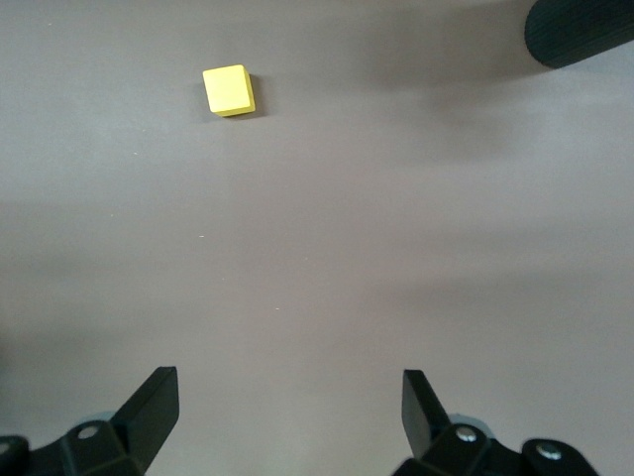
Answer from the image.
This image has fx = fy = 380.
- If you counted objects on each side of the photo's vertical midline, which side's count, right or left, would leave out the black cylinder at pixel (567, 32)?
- Left
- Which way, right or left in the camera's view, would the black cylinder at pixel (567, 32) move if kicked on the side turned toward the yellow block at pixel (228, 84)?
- Right
